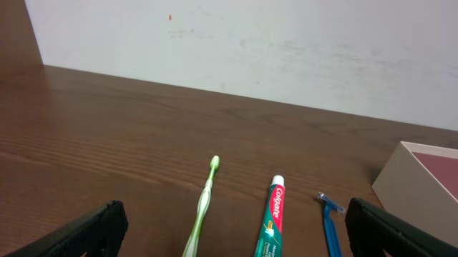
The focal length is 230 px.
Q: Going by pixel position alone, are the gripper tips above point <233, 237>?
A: Yes.
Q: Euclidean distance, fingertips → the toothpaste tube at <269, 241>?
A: Roughly 7.4 in.
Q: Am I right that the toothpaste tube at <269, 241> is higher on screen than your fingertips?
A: No.
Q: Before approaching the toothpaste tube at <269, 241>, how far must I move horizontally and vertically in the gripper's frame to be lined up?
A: Right by 1.7 in, down by 6.0 in.
